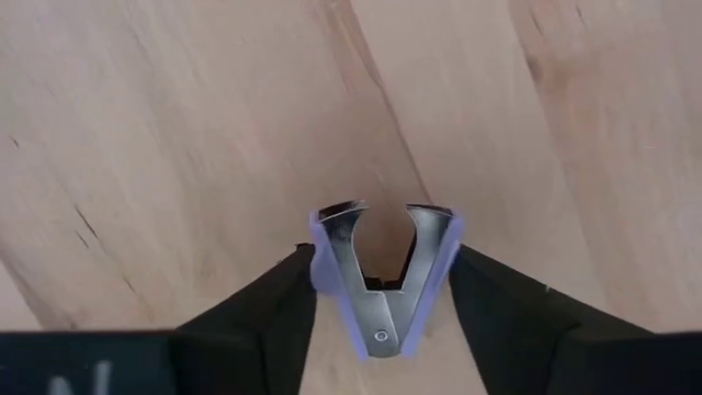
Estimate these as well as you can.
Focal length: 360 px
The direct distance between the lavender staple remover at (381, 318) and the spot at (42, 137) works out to 12.3 cm.
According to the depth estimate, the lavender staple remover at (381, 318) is 10.9 cm from the camera.
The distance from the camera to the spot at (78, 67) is 11.1 cm.
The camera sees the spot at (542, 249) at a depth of 12.6 cm.
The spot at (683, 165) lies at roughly 12.4 cm from the camera.
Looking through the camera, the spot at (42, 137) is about 11.4 cm away.
